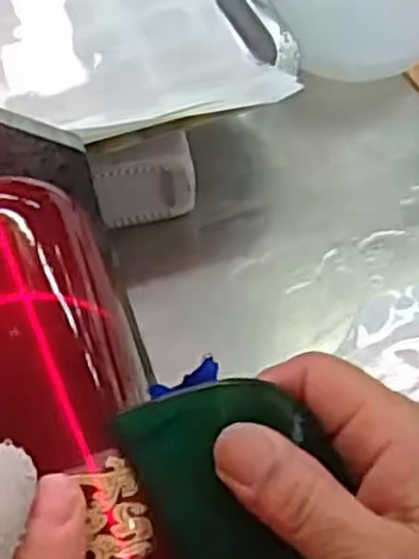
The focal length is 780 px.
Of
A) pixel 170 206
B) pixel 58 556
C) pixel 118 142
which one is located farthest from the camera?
pixel 170 206

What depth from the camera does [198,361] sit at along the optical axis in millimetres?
359

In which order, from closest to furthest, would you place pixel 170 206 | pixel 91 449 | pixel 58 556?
pixel 58 556
pixel 91 449
pixel 170 206

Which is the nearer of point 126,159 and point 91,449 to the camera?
point 91,449

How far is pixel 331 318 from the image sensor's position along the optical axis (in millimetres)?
369

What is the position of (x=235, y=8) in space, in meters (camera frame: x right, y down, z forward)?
(0.013, -0.140, 0.395)

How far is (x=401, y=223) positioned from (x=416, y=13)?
110 mm

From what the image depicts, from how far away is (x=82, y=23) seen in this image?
0.404 metres

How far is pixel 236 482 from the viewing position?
0.761 ft

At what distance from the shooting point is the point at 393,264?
1.246ft

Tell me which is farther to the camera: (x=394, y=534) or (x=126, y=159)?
(x=126, y=159)

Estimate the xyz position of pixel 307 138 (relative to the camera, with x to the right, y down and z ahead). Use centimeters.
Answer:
(5.3, -7.6, 41.7)

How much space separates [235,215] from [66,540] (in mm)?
231

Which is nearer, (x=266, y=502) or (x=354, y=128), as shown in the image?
(x=266, y=502)

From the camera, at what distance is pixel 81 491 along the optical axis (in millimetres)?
211

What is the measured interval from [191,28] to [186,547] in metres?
0.262

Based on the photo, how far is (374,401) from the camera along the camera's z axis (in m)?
0.240

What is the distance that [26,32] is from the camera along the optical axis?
0.400 meters

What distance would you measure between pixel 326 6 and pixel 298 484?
253mm

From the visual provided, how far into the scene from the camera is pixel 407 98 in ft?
1.422

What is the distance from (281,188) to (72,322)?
18.9 cm

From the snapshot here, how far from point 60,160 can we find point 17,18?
0.141 m

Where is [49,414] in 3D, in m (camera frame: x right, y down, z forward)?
(-0.045, 0.037, 0.220)
